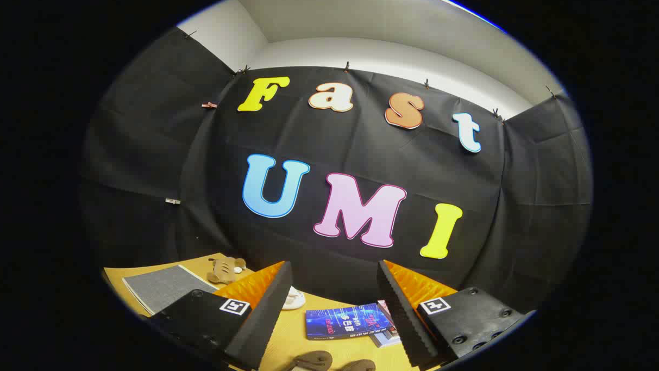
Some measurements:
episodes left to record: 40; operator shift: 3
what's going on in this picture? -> a gripper with two jaws is held over a tabletop with a few items on it, in front of a black cloth with big colourful letters on it.
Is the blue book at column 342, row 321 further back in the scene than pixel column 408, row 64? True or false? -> false
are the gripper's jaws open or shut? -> they're open.
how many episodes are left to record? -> 40 episodes
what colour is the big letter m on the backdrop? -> it's a pinkish purple.
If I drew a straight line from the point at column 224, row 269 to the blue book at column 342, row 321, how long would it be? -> 21.1 inches
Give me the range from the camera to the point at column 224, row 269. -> 23.3 inches
